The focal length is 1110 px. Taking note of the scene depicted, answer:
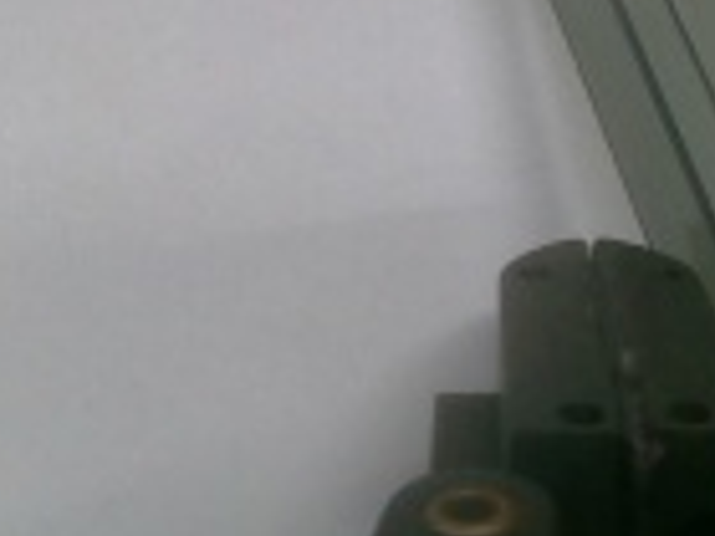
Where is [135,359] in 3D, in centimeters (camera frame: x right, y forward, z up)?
(-2.0, 10.4, -0.8)

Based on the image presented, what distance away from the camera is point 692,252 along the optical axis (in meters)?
0.09

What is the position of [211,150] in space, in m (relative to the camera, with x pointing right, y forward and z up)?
(-0.014, 0.112, 0.012)

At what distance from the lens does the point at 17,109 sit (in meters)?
0.11

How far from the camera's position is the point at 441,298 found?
10.9 cm

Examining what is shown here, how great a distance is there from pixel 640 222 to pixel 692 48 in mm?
22

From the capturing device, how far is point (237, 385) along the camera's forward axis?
10.5 cm

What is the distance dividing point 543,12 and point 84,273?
0.169 feet

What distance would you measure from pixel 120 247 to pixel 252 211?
0.043 feet

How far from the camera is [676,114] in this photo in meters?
0.10

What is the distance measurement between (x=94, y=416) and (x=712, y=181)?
6.0 centimetres

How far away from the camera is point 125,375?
0.10 meters

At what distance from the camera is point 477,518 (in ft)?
0.23

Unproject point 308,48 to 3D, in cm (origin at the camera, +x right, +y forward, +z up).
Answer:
(-0.5, 11.8, 2.3)

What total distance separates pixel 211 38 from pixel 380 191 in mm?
24

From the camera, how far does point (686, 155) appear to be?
94 millimetres

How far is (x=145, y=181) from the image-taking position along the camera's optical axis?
0.11 metres

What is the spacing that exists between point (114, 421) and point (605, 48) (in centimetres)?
5.6

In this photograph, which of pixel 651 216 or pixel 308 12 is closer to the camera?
pixel 651 216
